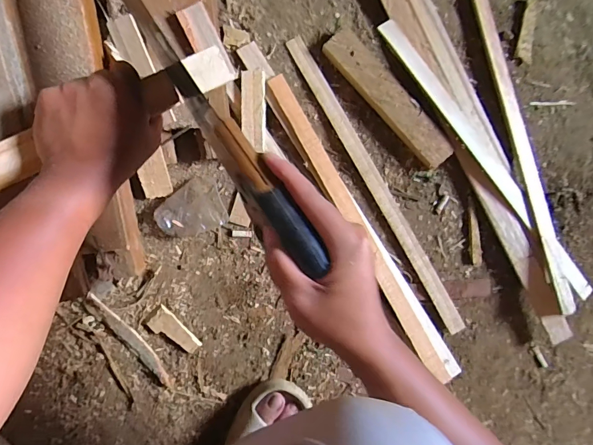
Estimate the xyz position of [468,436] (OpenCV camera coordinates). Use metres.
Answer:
(0.144, 0.179, 0.310)

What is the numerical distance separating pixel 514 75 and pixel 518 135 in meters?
0.111

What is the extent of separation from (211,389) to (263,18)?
56.8 cm

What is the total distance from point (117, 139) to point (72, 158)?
4.3 centimetres

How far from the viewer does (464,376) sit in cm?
60.0

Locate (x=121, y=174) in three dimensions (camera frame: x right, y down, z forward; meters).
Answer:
(-0.171, -0.047, 0.362)

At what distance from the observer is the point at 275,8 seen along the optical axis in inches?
22.42

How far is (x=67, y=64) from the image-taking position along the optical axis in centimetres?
43.0

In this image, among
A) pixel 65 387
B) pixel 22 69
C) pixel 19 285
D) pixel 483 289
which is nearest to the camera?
pixel 19 285

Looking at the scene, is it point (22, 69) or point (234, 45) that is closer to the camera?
point (22, 69)

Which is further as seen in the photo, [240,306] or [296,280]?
[240,306]

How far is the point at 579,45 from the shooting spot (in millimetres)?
618

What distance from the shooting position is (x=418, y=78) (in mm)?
565

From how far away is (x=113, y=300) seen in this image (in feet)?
1.779

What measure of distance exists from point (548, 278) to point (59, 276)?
64.0cm

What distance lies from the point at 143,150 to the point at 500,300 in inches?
22.41

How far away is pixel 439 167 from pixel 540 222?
0.562 ft

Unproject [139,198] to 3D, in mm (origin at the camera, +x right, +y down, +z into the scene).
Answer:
(-228, -35, 539)

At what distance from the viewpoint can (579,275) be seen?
580 millimetres

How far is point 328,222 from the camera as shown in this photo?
0.903 feet

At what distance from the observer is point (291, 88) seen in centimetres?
57.7

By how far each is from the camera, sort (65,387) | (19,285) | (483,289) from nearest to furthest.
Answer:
(19,285) < (65,387) < (483,289)

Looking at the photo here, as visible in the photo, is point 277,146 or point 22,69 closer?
point 22,69
